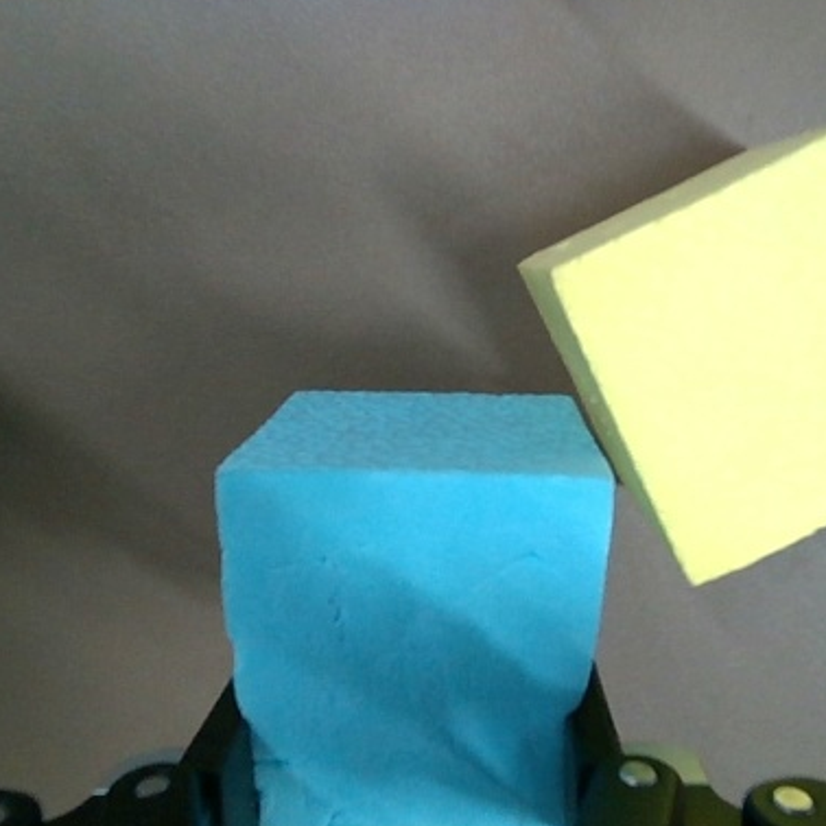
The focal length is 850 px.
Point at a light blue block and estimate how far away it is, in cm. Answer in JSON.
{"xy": [416, 538], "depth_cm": 12.6}
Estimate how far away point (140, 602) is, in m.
0.20
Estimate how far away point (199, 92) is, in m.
0.18
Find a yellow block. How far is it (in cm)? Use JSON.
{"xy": [765, 333], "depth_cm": 13.2}
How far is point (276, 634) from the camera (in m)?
0.13
